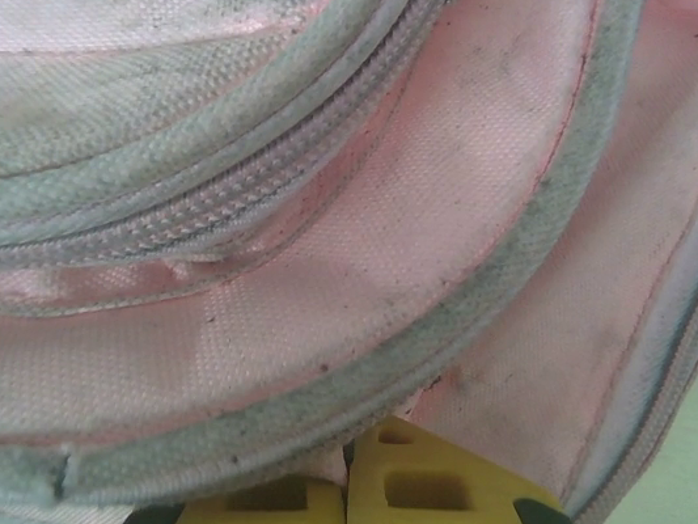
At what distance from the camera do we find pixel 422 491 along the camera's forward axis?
0.073 m

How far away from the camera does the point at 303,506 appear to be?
6.4cm

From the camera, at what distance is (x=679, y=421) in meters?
0.158

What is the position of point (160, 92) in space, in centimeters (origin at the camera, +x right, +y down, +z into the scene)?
(-2.2, -2.0, 6.0)

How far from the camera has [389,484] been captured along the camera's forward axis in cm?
7.1

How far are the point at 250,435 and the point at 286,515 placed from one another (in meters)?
0.010

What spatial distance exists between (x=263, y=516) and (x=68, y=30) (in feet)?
0.207

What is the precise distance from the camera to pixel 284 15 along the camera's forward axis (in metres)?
0.061

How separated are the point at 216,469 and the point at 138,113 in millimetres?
41

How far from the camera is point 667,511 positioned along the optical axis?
0.158 meters

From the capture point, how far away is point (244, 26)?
0.062 meters

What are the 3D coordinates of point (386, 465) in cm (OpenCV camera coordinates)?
(0.5, 2.8, 7.2)

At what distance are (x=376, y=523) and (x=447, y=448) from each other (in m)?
0.021

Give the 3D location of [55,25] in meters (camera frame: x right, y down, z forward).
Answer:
(-0.036, -0.029, 0.062)

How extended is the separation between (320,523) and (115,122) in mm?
51

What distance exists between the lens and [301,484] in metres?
0.067

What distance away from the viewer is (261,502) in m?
0.065
